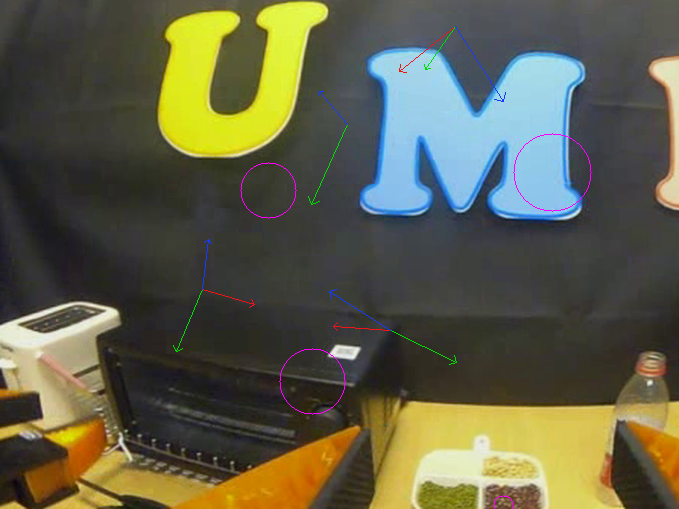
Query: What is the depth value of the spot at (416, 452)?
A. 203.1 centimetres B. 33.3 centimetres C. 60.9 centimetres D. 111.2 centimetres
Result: C. 60.9 centimetres
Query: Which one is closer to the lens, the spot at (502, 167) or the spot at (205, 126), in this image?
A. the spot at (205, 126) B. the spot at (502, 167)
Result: B. the spot at (502, 167)
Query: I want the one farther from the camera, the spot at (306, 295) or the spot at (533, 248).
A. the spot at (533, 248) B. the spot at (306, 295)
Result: B. the spot at (306, 295)
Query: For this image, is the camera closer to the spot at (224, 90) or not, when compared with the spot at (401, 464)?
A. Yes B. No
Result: B. No
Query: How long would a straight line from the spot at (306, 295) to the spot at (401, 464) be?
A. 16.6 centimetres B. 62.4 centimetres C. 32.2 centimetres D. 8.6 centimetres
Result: C. 32.2 centimetres
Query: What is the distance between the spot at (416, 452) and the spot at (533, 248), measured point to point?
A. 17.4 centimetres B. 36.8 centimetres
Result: B. 36.8 centimetres
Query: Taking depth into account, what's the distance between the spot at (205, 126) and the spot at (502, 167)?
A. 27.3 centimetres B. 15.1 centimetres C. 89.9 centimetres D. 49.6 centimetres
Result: D. 49.6 centimetres
